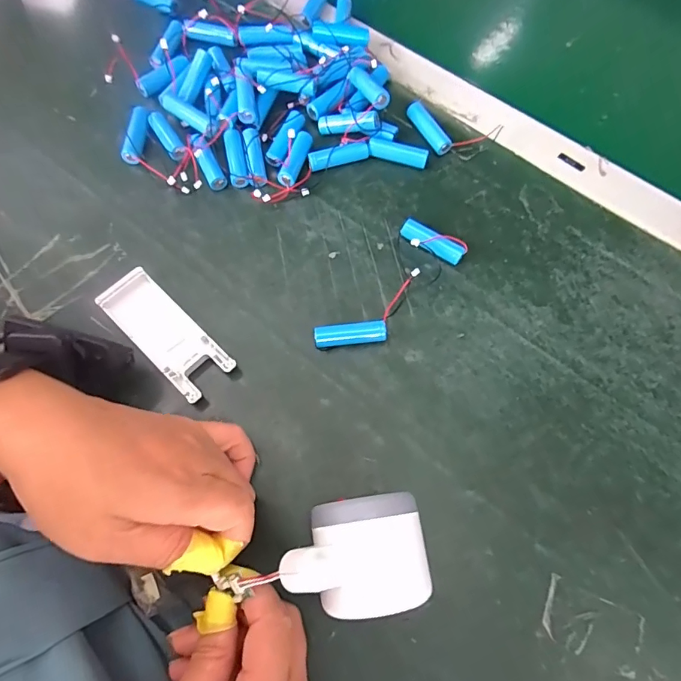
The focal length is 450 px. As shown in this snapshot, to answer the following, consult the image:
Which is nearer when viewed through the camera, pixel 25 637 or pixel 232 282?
pixel 25 637

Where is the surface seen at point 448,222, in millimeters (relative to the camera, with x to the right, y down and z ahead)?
(86, -94, 361)

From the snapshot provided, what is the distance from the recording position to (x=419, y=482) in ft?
0.957

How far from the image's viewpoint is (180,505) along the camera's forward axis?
0.211 m

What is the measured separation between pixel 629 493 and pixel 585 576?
0.197ft

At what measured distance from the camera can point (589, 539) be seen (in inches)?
11.09

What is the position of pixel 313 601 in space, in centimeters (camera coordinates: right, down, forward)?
(-1.6, 15.3, 26.7)

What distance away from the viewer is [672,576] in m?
0.274

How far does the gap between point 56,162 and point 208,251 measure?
15.4 cm

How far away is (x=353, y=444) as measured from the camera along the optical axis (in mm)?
300

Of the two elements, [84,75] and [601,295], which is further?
[84,75]

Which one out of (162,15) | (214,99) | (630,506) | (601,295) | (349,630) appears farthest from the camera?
(162,15)

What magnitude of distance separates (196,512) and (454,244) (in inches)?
9.68

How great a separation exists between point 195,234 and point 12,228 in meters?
0.138

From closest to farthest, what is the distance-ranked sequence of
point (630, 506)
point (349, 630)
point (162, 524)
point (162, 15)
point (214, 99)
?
point (162, 524), point (349, 630), point (630, 506), point (214, 99), point (162, 15)

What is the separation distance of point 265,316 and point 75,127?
0.786 ft

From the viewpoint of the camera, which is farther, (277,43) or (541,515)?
(277,43)

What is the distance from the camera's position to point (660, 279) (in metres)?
0.345

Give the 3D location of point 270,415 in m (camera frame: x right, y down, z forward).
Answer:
(-0.047, 0.050, 0.305)

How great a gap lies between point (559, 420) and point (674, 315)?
126mm

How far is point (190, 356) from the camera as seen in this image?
312 millimetres

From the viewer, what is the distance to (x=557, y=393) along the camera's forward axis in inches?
12.37

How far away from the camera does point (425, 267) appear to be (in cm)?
34.6
